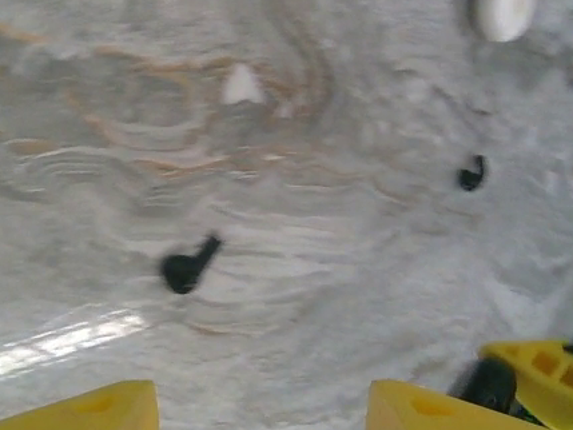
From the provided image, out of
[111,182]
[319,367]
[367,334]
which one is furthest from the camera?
[367,334]

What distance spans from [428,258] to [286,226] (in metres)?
0.14

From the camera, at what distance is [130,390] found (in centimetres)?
8.4

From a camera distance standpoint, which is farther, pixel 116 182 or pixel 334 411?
pixel 334 411

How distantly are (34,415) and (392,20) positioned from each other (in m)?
0.27

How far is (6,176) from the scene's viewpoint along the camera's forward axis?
170 mm

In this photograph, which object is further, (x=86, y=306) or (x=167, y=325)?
(x=167, y=325)

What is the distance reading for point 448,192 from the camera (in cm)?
36.6

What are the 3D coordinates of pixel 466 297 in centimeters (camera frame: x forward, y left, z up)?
(41.7, -14.0, -6.4)

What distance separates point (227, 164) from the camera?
0.23 m

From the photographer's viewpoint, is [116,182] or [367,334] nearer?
[116,182]

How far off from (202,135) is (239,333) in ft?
0.33

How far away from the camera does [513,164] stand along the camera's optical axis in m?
0.43

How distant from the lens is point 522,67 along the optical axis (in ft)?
1.32

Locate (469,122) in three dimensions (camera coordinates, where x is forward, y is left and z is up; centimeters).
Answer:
(36.6, -12.5, 6.4)

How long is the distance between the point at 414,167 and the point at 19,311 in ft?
0.79

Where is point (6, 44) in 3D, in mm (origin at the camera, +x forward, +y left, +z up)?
(161, 90, 55)

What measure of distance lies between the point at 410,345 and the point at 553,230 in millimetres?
232

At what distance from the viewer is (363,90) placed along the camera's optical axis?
284mm

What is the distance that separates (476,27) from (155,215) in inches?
9.99

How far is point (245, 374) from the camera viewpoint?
267mm

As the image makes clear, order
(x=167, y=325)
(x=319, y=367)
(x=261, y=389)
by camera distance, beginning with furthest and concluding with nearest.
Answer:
(x=319, y=367) > (x=261, y=389) > (x=167, y=325)

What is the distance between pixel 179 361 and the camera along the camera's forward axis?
0.24 m
